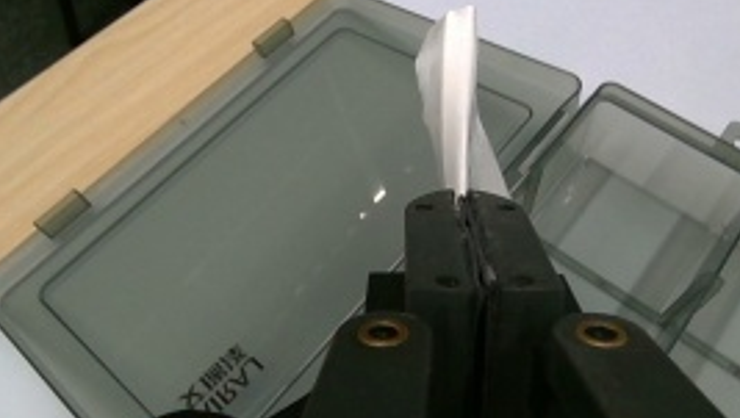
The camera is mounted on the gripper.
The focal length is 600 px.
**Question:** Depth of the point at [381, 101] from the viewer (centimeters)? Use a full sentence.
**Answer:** The camera is separated from the point at [381, 101] by 26.0 centimeters.

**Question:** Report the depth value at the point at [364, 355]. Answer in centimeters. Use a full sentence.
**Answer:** The camera sees the point at [364, 355] at a depth of 6.9 centimeters.

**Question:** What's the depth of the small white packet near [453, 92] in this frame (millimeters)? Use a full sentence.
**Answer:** Seen from the camera, the small white packet near [453, 92] lies at a depth of 124 millimeters.

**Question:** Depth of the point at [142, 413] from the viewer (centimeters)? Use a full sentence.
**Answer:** The depth of the point at [142, 413] is 19.5 centimeters.

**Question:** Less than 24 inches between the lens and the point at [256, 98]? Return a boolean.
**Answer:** true

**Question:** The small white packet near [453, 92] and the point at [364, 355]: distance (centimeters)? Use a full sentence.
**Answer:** The distance from the small white packet near [453, 92] to the point at [364, 355] is 7.1 centimeters.

